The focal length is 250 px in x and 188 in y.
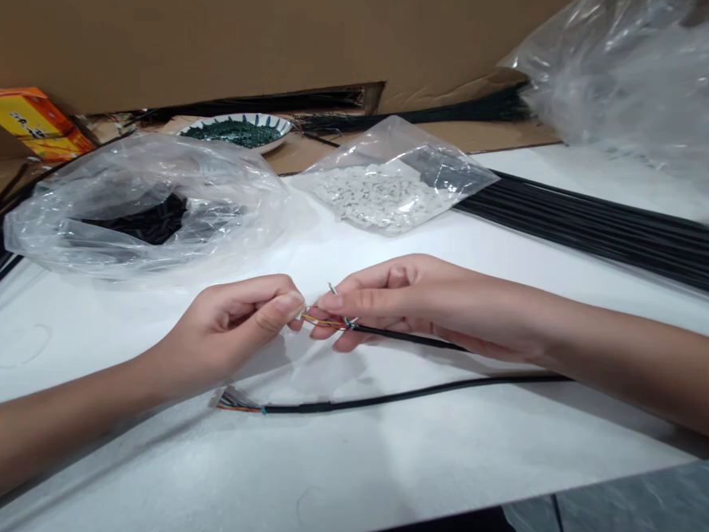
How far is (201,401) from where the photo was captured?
0.15m

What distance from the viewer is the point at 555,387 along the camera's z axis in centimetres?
18.3

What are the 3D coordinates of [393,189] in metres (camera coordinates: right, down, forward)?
(0.041, -0.111, 0.286)

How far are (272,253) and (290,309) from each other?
0.425 ft

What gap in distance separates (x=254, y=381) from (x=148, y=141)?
0.28 meters

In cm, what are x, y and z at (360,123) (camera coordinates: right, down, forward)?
(0.8, -31.9, 42.7)

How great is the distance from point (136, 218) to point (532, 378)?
38.6cm

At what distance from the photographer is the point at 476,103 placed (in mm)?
458

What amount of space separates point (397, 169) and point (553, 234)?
0.18 meters

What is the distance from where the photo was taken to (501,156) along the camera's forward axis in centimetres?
38.5

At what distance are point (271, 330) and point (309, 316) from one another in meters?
0.02

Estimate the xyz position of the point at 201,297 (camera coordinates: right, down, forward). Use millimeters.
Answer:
(-83, 23, 126)

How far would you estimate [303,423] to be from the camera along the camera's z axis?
0.490ft

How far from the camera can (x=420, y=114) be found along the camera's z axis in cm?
46.8

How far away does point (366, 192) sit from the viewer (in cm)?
28.8

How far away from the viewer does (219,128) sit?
39.5cm

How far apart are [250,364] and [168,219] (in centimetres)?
22.6

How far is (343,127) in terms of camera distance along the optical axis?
41.2 centimetres
